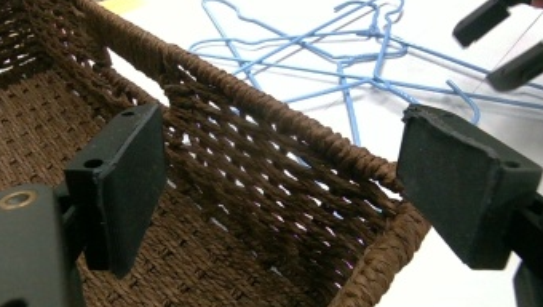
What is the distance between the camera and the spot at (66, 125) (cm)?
around 28.8 centimeters
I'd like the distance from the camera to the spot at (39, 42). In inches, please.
around 13.0 inches
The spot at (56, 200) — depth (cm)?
around 7.0 centimeters
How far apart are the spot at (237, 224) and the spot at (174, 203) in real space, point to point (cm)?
around 4.9 centimeters
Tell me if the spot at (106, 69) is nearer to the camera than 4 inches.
no
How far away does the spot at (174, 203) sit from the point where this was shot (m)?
around 0.242 meters
